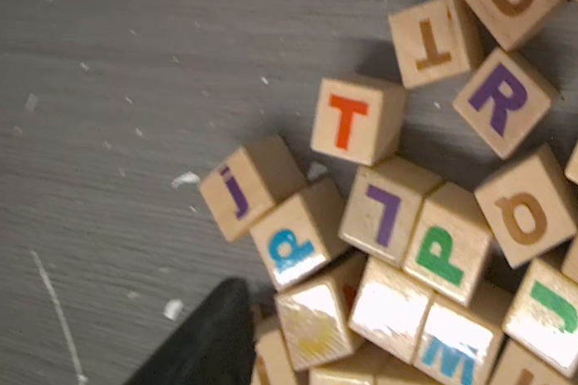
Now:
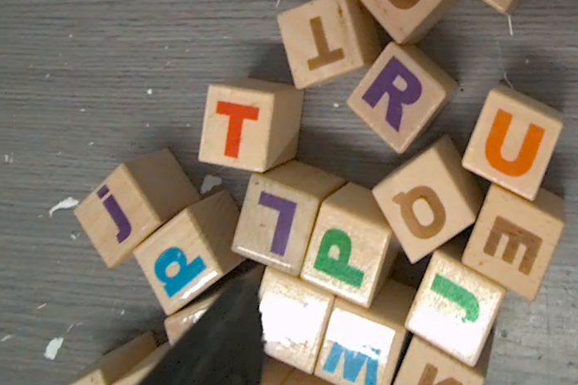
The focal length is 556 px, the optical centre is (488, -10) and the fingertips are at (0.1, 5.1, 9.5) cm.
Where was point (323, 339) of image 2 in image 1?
[422, 332]
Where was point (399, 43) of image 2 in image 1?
[505, 49]
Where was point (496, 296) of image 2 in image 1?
out of view
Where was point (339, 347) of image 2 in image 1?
[438, 341]
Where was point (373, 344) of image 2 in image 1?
[470, 343]
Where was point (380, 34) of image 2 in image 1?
[486, 39]
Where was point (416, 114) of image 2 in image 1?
[520, 120]
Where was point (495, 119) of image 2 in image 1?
out of view
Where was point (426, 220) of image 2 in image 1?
[527, 226]
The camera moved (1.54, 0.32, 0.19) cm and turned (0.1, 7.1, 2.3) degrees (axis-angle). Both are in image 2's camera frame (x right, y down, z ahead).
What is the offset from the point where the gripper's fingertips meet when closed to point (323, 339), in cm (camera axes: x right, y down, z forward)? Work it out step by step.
In image 1: (422, 332)
Lens distortion: small
Corrected for the turn = (422, 332) rotated by (-0.1, -7.1, -2.3) degrees = (365, 344)
Parallax in x = 365 - 323 = 42 px
Pixels from centre = 365 - 488 = -123 px
Depth = (focal length * move right - pixels from centre * move ahead) / parallax = (556 * 1.54 - (-123) * 0.19) / 42 = (856.24 - (-23.37)) / 42 = 879.61 / 42 = 20.9 cm
Right of the camera: about -6.2 cm
Down from the camera: about 12.2 cm
Offset = (right, down, depth) - fingertips = (-6.2, 12.2, 20.9) - (0.1, 5.1, 9.5) = (-6.3, 7.1, 11.4) cm
Would closing now pinch that exact spot? no
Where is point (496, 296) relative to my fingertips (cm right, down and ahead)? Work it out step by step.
In image 1: out of view, so can't triangulate
Depth: about 19.8 cm
Right of the camera: about 0.3 cm
Down from the camera: about 10.2 cm
Offset = (right, down, depth) - fingertips = (0.3, 10.2, 19.8) - (0.1, 5.1, 9.5) = (0.2, 5.1, 10.3) cm
Would closing now pinch that exact spot? no
